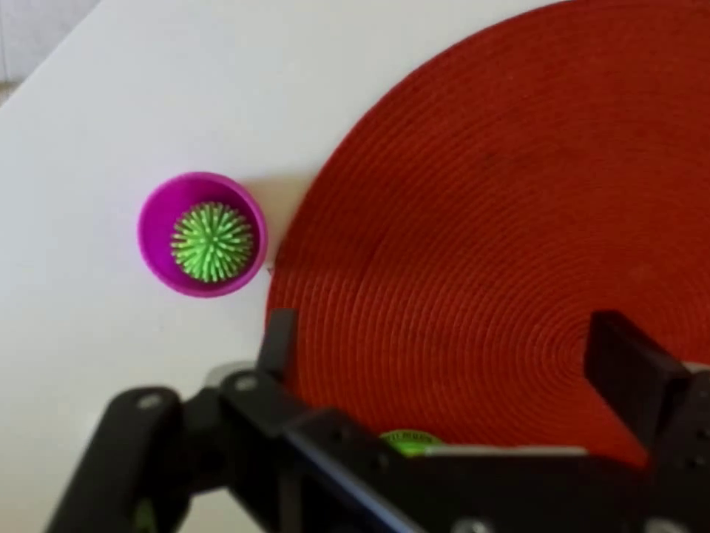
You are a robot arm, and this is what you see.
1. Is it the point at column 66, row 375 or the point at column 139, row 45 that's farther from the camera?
The point at column 66, row 375
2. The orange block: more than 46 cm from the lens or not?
Not in frame
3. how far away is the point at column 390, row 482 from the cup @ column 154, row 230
~20.9 cm
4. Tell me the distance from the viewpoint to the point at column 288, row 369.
~13.2 cm
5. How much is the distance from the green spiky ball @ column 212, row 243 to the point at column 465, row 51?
~15.4 cm
